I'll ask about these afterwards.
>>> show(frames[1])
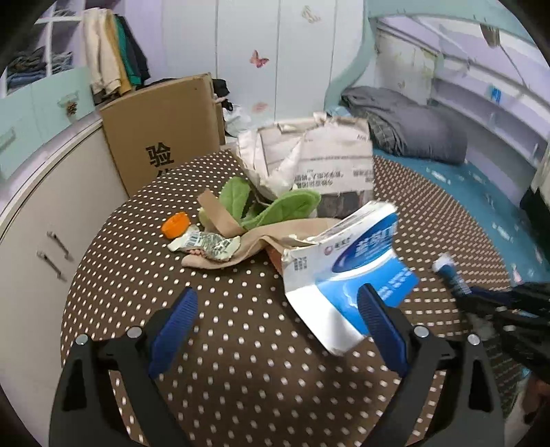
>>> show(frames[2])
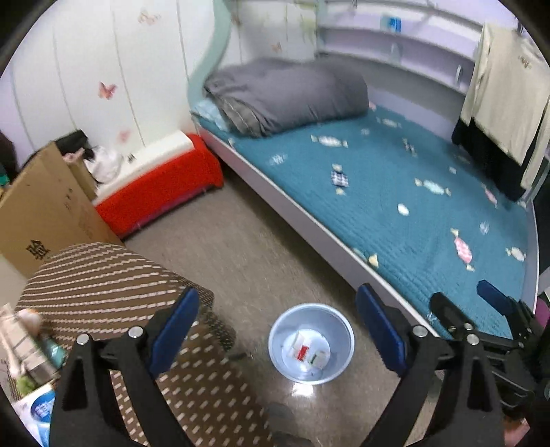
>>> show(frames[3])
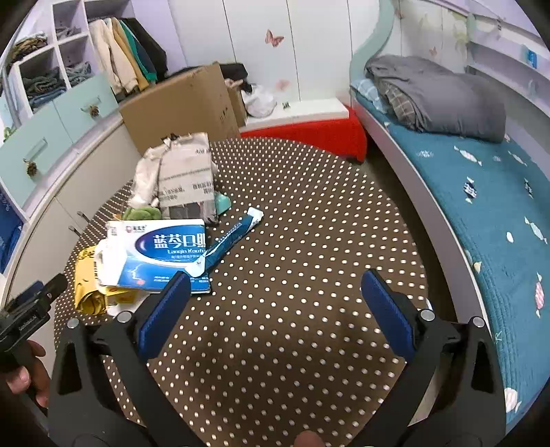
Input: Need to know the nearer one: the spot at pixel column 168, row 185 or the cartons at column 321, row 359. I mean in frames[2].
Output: The cartons at column 321, row 359
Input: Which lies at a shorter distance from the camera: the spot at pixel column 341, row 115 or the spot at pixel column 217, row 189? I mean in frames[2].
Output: The spot at pixel column 341, row 115
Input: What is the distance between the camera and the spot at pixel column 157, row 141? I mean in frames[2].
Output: 1.156 m
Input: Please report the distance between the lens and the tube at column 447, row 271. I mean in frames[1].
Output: 0.159 m
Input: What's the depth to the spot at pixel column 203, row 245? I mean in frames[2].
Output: 1.096 m
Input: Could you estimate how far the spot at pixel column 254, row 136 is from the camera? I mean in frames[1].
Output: 0.204 m
